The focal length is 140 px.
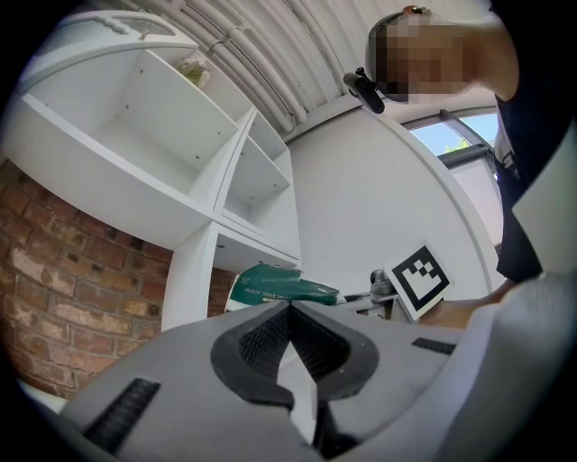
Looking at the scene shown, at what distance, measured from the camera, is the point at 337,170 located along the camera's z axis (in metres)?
0.941

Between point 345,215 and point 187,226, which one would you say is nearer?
point 187,226

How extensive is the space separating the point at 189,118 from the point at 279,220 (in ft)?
1.556

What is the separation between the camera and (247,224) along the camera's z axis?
0.277m

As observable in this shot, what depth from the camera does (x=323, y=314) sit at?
3.17 inches

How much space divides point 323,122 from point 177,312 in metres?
1.955

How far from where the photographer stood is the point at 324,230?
0.818 metres

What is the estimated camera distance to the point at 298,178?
1.141 metres

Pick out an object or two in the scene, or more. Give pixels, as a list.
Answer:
- pack (278, 287)

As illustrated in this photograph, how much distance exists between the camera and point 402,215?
595 millimetres

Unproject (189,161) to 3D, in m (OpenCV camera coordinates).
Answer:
(-0.382, -0.267, 0.423)

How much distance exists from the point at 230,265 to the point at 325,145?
1.295 meters

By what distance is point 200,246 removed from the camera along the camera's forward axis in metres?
0.202

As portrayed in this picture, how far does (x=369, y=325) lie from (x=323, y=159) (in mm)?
1241

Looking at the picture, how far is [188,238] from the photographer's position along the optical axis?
257 mm

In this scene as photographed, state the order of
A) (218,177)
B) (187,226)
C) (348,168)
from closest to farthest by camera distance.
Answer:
1. (187,226)
2. (218,177)
3. (348,168)

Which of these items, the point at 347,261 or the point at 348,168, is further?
the point at 348,168

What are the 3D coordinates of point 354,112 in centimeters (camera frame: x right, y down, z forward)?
(72.6, -130.4, 113.5)
